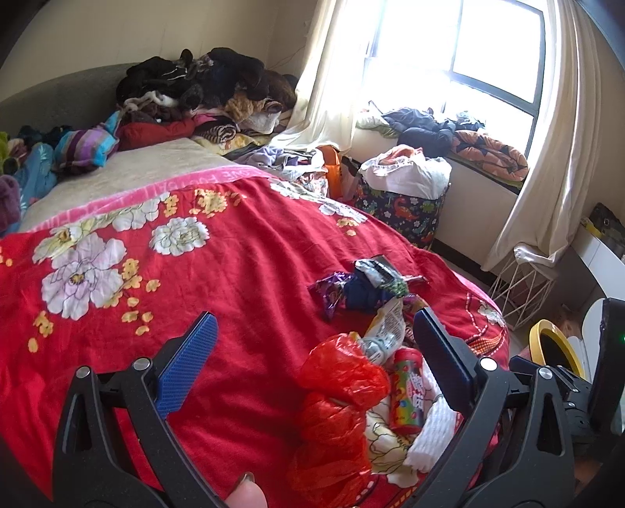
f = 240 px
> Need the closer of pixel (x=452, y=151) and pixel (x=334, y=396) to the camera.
pixel (x=334, y=396)
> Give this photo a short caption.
Robot grippers over a cluttered bed
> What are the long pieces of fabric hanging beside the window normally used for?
Blocking light and giving privacy
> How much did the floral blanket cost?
Can't tell from the photo
